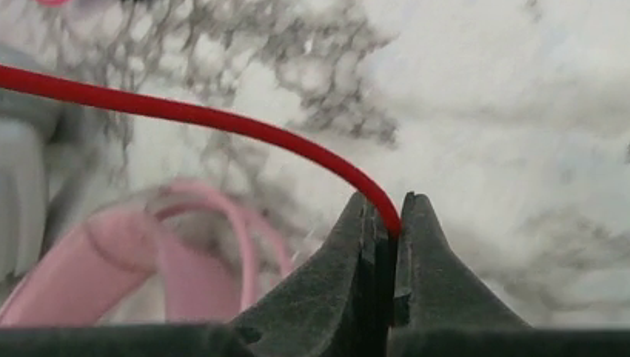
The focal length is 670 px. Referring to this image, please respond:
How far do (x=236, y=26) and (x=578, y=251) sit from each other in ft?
0.833

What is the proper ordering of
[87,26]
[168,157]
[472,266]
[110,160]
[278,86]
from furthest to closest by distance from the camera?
[87,26]
[110,160]
[168,157]
[278,86]
[472,266]

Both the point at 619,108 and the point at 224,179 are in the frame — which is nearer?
the point at 619,108

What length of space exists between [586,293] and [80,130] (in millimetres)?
369

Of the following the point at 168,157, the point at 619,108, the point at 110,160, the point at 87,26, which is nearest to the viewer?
the point at 619,108

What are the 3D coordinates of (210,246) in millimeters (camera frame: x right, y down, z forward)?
(-50, 33, 348)

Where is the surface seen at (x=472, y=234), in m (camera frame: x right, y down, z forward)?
(0.061, 0.022, 0.253)

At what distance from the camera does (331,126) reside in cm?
32.3

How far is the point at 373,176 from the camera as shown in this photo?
29.5cm

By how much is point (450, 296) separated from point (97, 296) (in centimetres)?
30.4

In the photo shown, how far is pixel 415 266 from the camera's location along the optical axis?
0.321 ft

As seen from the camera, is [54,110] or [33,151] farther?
[54,110]

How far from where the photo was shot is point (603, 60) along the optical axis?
0.238 metres

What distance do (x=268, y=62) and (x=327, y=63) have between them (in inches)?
1.79

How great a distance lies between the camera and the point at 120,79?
1.543 ft

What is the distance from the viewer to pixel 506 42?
0.270 meters

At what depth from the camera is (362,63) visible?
12.70 inches

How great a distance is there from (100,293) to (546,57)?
0.248 m

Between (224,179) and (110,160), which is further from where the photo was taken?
(110,160)

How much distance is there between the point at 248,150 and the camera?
35.8 cm

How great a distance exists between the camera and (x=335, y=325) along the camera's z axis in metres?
0.078

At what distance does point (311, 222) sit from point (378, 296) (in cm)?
21.7

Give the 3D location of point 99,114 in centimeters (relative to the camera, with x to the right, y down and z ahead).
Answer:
(-14.2, -4.4, 47.3)
